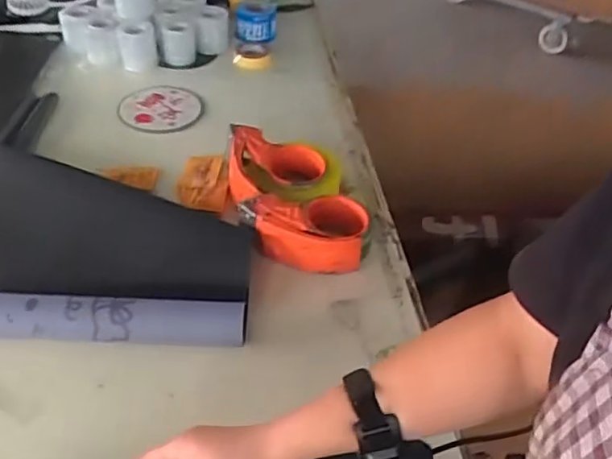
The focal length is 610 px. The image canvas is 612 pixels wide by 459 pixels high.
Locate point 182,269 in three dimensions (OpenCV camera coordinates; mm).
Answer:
(-146, 47, 727)

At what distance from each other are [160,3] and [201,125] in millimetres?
333

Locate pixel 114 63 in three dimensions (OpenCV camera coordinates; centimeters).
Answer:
(-35.3, -30.7, 113.3)

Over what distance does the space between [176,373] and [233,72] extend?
0.671m

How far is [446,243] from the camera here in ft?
5.007

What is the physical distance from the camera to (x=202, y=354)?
65.0 cm

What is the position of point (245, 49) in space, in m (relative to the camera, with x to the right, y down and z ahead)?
(-0.116, -0.345, 1.174)

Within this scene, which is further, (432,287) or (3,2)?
(432,287)

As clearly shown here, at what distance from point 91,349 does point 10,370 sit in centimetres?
8.0

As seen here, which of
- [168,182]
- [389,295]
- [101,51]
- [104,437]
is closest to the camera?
[104,437]

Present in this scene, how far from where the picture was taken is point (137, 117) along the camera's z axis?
3.271ft

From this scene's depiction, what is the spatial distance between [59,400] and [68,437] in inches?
1.54

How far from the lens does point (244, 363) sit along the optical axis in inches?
25.42

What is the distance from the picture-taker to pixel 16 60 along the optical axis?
123.6 centimetres

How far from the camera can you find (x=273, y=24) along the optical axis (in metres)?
1.168

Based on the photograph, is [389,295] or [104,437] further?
[389,295]

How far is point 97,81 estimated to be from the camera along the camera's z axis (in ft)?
3.730

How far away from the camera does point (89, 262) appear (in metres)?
0.732

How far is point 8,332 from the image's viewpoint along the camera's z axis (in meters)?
0.646

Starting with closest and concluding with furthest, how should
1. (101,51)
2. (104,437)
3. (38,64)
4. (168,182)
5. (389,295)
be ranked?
(104,437) → (389,295) → (168,182) → (101,51) → (38,64)

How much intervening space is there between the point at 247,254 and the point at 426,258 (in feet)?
2.797

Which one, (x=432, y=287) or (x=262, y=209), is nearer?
(x=262, y=209)

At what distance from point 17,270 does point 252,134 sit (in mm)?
350
